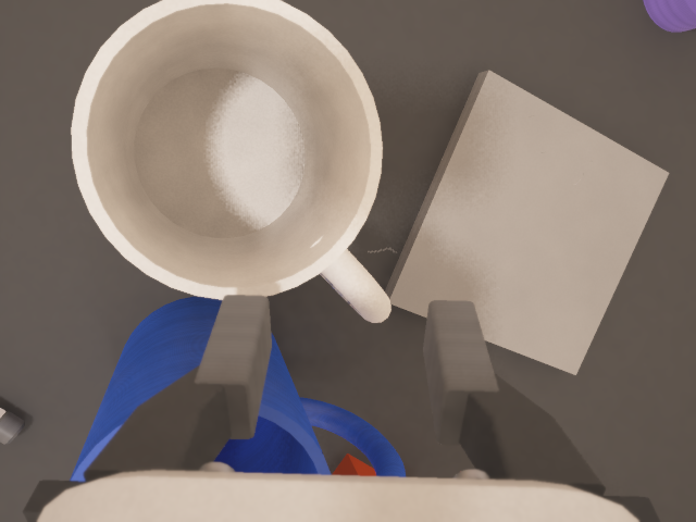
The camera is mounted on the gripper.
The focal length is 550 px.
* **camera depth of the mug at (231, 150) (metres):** 0.212
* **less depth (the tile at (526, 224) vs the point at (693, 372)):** tile at (526, 224)
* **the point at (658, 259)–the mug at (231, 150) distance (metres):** 0.218
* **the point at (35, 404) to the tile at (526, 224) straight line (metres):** 0.217
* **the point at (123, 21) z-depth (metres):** 0.199
